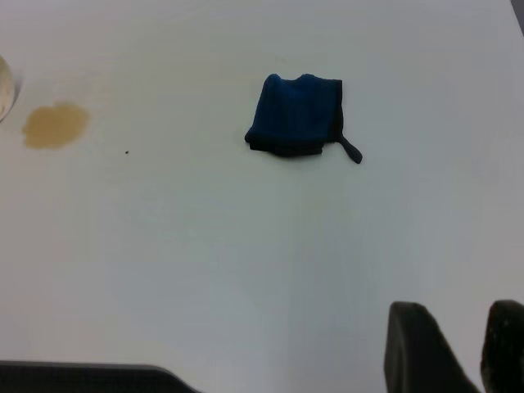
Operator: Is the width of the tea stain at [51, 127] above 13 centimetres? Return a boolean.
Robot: false
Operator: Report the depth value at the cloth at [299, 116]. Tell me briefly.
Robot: About 59.9 centimetres.
